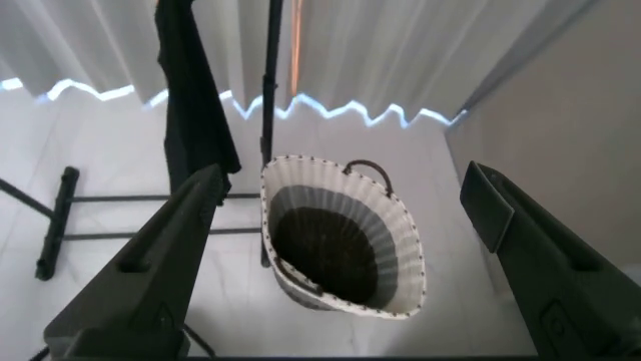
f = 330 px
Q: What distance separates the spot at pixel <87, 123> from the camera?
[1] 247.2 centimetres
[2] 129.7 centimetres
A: 2
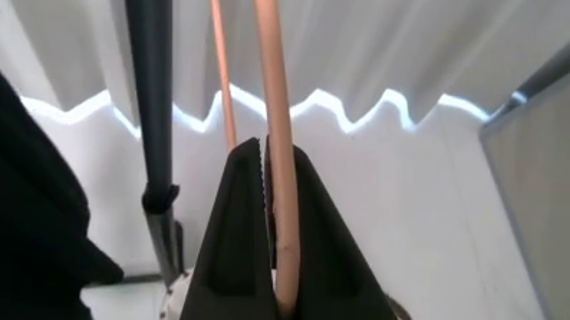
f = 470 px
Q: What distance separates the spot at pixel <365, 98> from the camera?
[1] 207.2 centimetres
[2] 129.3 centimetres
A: 2
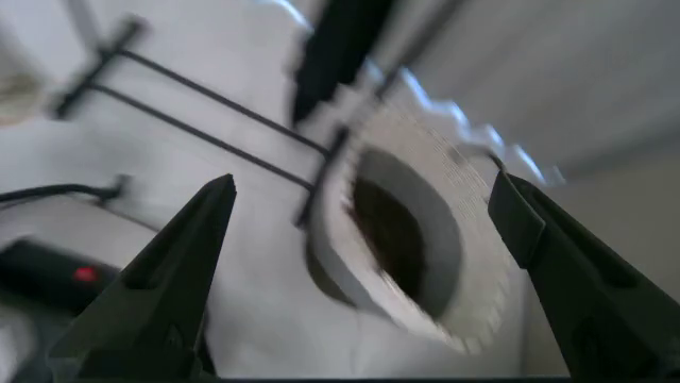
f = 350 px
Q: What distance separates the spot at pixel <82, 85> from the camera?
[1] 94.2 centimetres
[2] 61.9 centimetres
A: 1
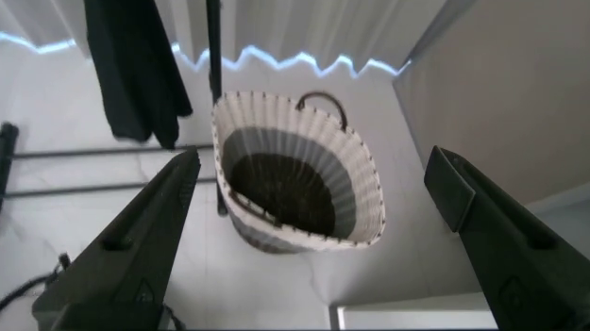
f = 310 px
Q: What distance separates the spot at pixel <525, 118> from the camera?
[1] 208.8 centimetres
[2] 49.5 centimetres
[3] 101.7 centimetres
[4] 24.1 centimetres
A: 3
